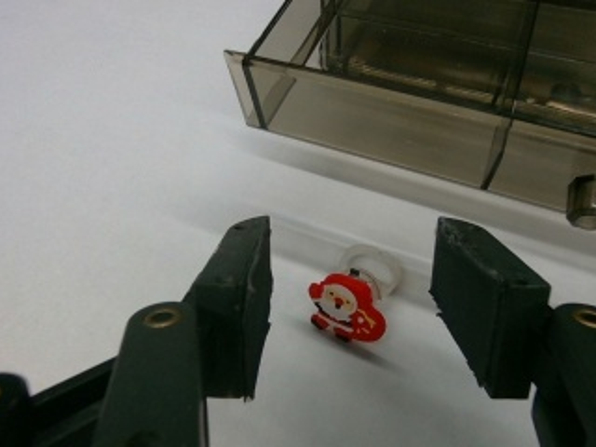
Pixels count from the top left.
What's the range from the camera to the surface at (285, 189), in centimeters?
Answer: Around 16.2cm.
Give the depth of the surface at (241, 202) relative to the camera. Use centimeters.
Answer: I'd say 16.0cm.
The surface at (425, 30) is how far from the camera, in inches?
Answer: Around 6.2in.
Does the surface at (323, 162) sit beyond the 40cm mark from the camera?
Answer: Nope
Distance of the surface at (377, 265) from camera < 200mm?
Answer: Yep
